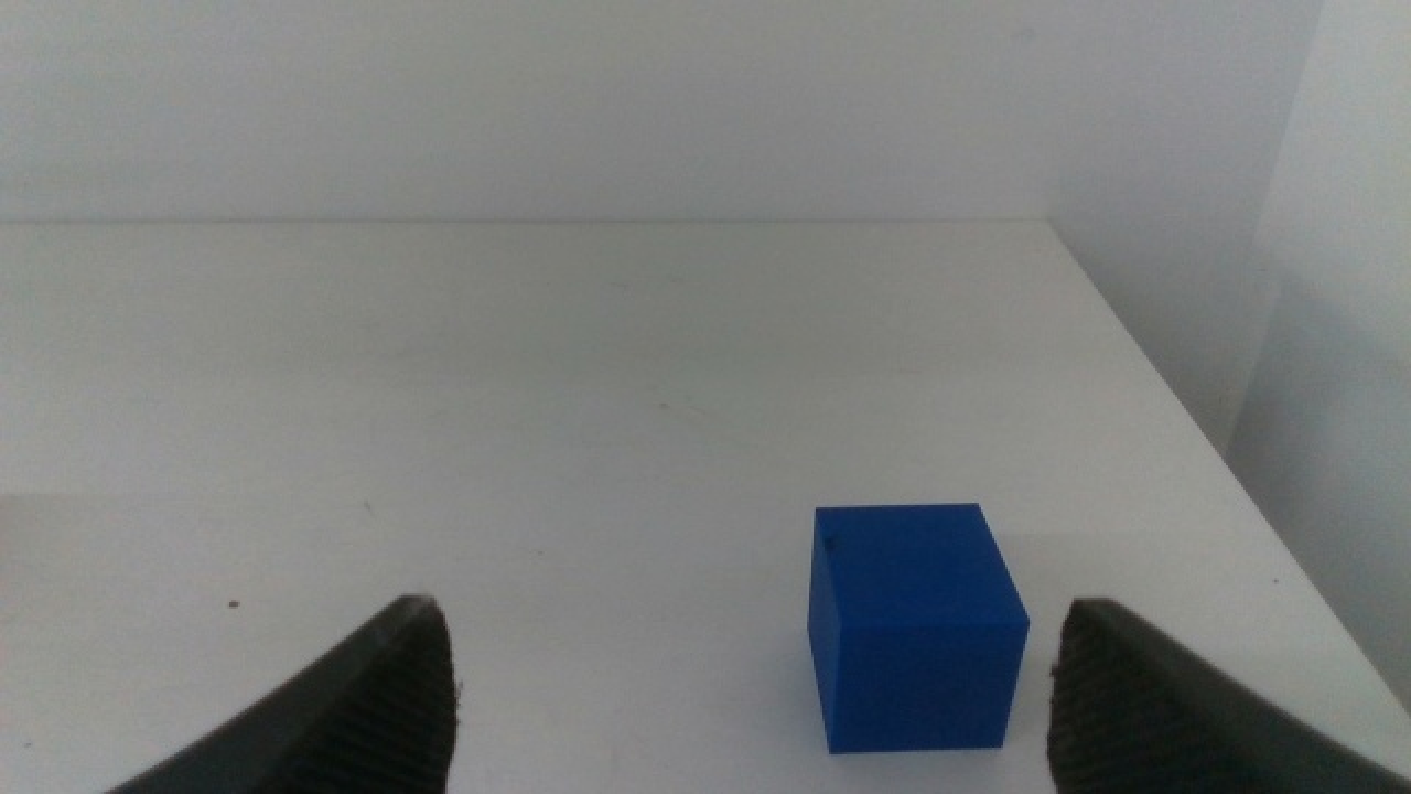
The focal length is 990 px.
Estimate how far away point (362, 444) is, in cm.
42.2
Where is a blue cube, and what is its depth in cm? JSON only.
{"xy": [918, 618], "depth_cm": 25.6}
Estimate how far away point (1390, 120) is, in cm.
51.6
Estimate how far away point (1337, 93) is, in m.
0.558
